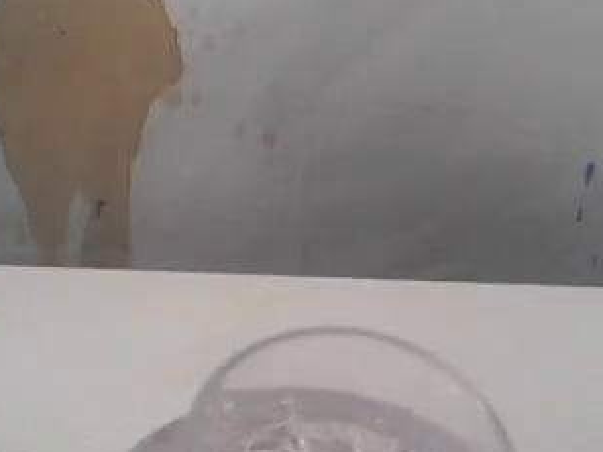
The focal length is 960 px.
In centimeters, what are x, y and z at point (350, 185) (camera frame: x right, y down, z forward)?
(3.0, -2.5, 59.3)

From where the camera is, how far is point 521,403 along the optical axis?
15.77 inches

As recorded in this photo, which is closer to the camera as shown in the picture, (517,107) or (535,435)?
(535,435)

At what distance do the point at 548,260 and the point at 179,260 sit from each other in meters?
0.24

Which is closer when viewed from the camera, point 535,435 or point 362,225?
point 535,435

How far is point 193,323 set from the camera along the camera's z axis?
1.363ft

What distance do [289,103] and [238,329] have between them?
0.19 m

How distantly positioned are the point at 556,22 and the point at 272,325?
0.23m

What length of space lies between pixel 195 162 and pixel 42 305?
199 millimetres

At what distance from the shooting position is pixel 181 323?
41.5cm

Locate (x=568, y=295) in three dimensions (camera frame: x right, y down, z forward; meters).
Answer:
(0.125, 0.033, 0.456)

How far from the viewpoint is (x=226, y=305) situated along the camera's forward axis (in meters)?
0.43

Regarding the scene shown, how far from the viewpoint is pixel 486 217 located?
0.60 metres

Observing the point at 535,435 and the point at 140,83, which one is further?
the point at 140,83

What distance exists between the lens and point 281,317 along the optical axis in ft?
1.39

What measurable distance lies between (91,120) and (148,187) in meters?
0.06

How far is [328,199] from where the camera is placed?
602 mm

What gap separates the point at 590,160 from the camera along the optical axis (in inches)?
22.40

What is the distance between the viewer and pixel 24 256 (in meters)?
0.65

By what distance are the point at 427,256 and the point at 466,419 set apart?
259 mm

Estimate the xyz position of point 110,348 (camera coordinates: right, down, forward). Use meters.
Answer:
(-0.079, 0.051, 0.399)
